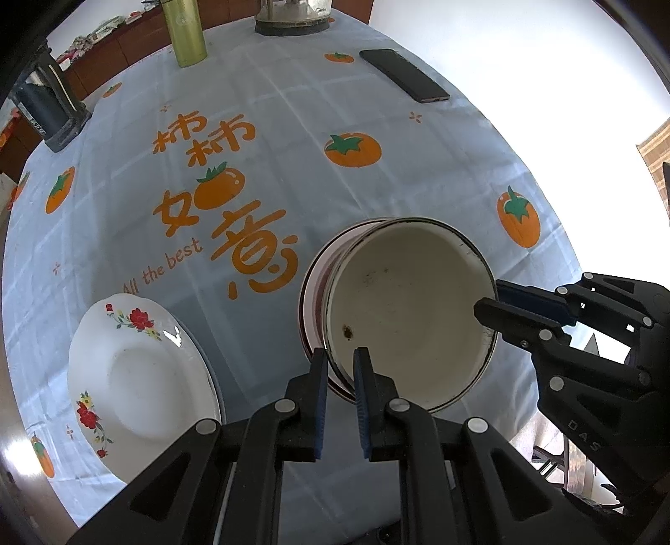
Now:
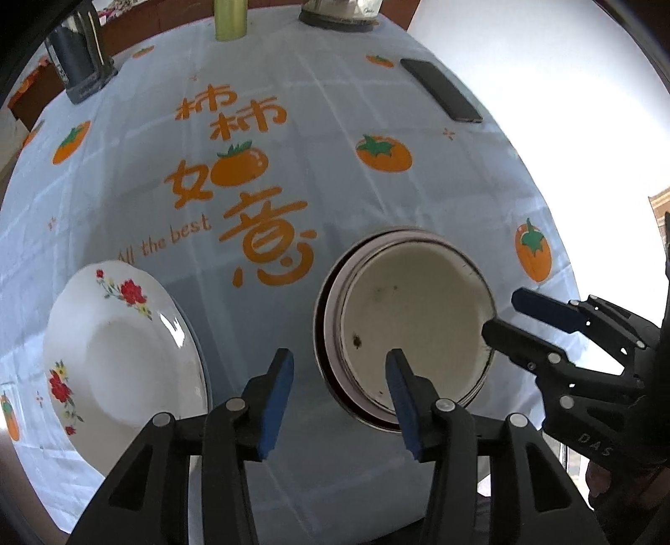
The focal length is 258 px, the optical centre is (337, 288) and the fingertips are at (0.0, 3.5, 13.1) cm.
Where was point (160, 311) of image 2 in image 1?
[168, 332]
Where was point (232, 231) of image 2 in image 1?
[221, 249]
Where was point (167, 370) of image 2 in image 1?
[181, 383]
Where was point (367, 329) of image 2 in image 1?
[359, 318]
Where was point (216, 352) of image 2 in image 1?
[223, 360]
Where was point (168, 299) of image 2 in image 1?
[172, 320]
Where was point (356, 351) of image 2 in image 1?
[348, 343]
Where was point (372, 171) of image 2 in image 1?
[343, 169]
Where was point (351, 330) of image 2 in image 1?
[340, 323]
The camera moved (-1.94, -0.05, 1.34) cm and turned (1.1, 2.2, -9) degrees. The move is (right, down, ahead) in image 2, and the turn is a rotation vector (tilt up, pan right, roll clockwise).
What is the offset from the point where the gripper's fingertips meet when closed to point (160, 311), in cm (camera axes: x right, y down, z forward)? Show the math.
In image 1: (168, 332)
Lens distortion: too large to triangulate
Depth ≈ 14.0 cm
Right of the camera ≈ -11.7 cm
Down from the camera ≈ 1.5 cm
From the fingertips = (right, down, depth) − fingertips = (-11.7, 1.5, 14.0) − (0.0, 3.5, 13.1) = (-11.7, -2.0, 0.9) cm
Would closing now pinch that exact spot? no
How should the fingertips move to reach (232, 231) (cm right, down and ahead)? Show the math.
In image 1: (221, 249)
Lens distortion: too large to triangulate
Depth ≈ 19.7 cm
Right of the camera ≈ -8.7 cm
Down from the camera ≈ -4.7 cm
From the fingertips = (right, down, depth) − fingertips = (-8.7, -4.7, 19.7) − (0.0, 3.5, 13.1) = (-8.7, -8.2, 6.6) cm
Would closing now pinch that exact spot? no
